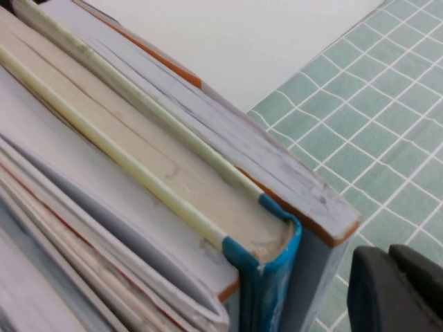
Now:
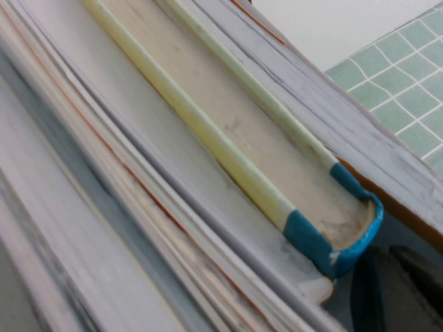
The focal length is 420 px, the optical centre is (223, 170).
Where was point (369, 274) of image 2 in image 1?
on the gripper
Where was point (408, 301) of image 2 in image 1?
on the gripper
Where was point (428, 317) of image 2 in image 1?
on the gripper
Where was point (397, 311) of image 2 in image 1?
on the gripper
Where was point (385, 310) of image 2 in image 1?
on the gripper
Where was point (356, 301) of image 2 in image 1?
on the gripper
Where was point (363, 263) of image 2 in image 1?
on the gripper
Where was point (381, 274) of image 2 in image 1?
on the gripper
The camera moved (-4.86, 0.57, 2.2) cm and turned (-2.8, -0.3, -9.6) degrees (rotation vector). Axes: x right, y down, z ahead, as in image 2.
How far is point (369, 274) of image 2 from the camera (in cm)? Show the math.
In image 1: it moves with the camera, so can't triangulate
Depth by eye ≈ 9.9 cm
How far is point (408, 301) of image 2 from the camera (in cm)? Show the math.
In image 1: it moves with the camera, so can't triangulate
Depth by eye ≈ 8.5 cm
